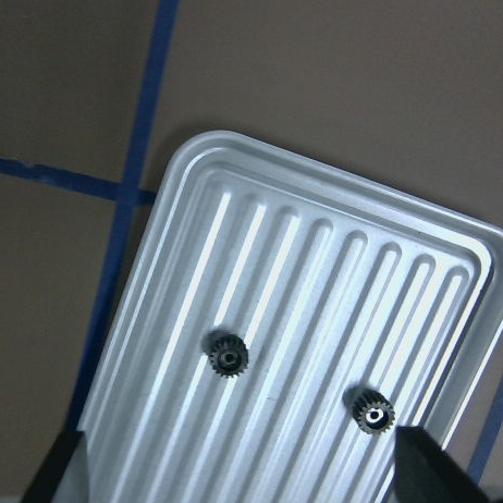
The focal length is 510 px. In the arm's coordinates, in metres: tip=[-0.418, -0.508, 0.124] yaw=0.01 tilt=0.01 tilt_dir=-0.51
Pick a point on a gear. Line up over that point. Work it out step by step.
Gear: at (228, 355)
Where the gripper would land: (219, 334)
Offset right in the image ≈ 0.005 m
Offset up in the image ≈ -0.012 m
Image right, in the arm's axes = (cos(yaw), sin(yaw)) = (cos(0.01), sin(0.01)) = (1.000, 0.010)
Image up, in the arm's axes = (-sin(yaw), cos(yaw)) = (-0.010, 1.000)
Move = offset right × image right + offset up × image up = 0.005 × (1.000, 0.010) + (-0.012) × (-0.010, 1.000) = (0.005, -0.012) m
New position = tip + move = (-0.418, -0.508) + (0.005, -0.012) = (-0.413, -0.520) m
Length of the move = √(0.005² + (-0.012)²) = 0.013 m
Lined up already (within 0.02 m)? 0.013 < 0.02, so yes
